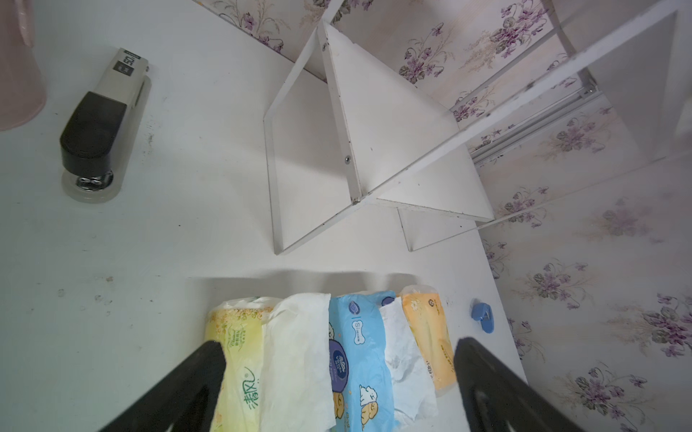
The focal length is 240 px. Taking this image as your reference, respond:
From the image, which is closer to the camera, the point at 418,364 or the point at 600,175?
the point at 418,364

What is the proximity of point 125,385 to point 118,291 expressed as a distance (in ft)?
0.227

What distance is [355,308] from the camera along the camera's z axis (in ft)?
0.921

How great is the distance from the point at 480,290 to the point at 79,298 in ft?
2.339

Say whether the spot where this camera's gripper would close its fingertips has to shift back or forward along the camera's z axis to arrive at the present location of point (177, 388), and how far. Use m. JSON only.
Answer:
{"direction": "back", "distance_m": 0.025}

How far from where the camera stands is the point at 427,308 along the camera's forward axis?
400mm

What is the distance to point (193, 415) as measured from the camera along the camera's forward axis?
7.8cm

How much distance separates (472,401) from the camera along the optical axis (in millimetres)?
83

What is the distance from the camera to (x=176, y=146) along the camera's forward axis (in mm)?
279

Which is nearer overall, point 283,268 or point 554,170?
point 283,268

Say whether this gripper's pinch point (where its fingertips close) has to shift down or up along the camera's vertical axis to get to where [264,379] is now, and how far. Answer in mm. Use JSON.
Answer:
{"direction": "down", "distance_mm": 87}

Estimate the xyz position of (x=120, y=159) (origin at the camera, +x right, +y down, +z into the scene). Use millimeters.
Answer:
(-216, -49, 237)

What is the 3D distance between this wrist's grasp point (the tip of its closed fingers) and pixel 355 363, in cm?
19.1

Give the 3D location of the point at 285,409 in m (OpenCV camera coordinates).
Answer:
(-0.049, 0.162, 0.214)

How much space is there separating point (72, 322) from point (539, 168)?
0.988 m

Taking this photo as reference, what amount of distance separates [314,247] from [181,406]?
275mm

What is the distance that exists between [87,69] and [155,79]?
0.058m

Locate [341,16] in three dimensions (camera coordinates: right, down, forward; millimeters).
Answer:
(0, -341, 449)

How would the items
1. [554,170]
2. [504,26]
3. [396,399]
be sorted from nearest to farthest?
[396,399] < [504,26] < [554,170]

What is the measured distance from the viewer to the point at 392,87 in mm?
308

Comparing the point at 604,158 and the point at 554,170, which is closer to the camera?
the point at 604,158

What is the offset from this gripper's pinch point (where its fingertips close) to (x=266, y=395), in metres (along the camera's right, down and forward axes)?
(-0.065, 0.098, 0.115)

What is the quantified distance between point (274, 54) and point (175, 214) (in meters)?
0.341

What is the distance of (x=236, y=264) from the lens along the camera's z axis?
0.273 metres

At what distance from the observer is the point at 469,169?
0.382 metres

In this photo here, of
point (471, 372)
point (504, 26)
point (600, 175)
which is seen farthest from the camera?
point (600, 175)

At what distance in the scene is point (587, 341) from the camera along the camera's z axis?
1.924 feet
